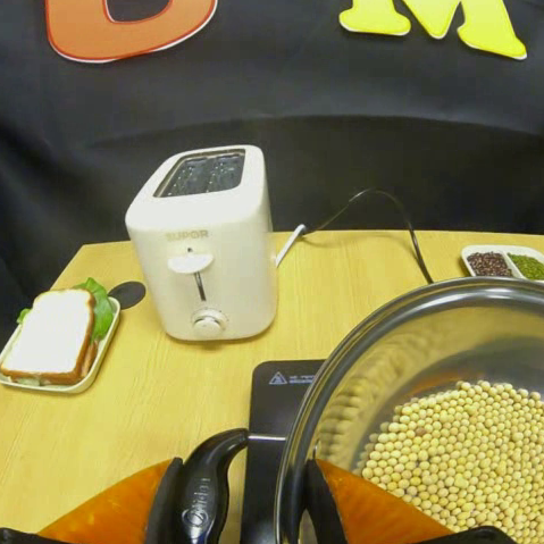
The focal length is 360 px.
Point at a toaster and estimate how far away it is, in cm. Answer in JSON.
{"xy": [203, 241], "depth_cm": 27.4}
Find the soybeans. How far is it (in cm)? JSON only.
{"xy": [479, 462], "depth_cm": 16.8}
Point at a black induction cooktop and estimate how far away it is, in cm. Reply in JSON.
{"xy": [275, 395], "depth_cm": 25.8}
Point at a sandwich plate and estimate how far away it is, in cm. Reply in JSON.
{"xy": [102, 344], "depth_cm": 34.8}
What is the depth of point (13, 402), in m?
0.31
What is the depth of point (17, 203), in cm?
53.1
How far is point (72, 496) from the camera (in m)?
0.23
